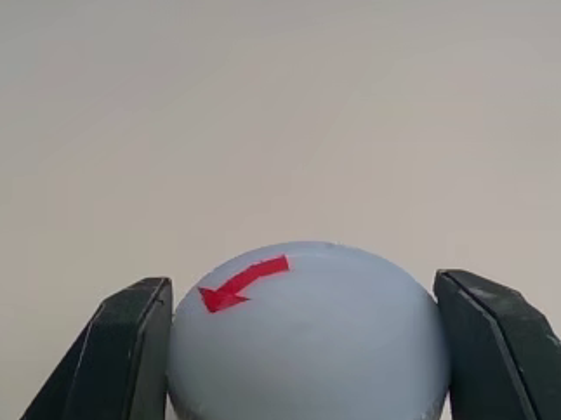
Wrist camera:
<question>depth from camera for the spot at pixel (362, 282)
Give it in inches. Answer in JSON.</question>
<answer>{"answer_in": 4.9}</answer>
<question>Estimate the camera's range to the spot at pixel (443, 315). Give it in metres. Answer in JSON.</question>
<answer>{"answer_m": 0.122}</answer>
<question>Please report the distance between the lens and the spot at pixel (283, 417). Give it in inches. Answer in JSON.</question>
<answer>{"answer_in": 4.0}</answer>
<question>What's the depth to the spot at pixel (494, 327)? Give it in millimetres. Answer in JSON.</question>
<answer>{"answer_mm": 100}</answer>
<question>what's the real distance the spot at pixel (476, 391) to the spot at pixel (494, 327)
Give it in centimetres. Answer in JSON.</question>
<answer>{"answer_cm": 1.1}</answer>
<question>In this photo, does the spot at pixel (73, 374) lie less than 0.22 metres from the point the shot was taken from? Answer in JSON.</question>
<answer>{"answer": true}</answer>
